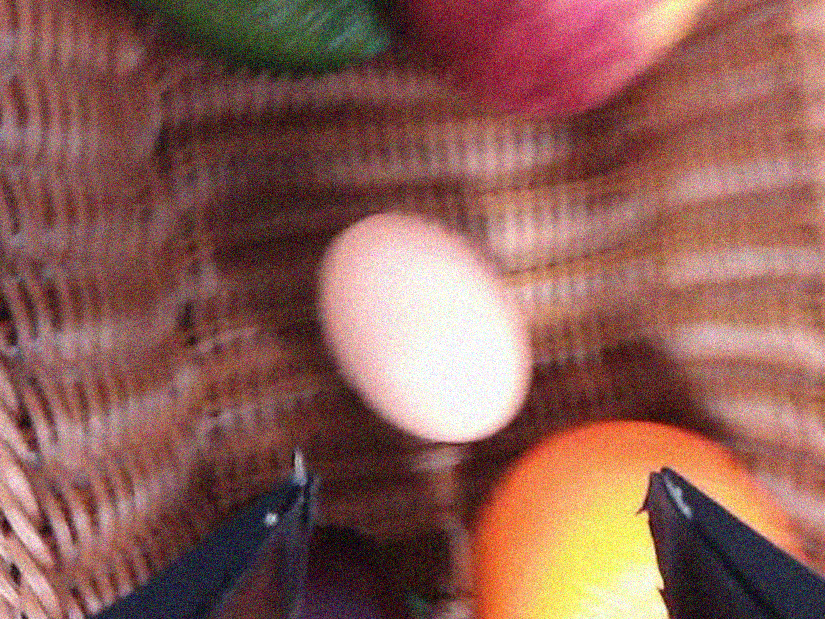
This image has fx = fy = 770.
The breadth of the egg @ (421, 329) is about 4 centimetres.
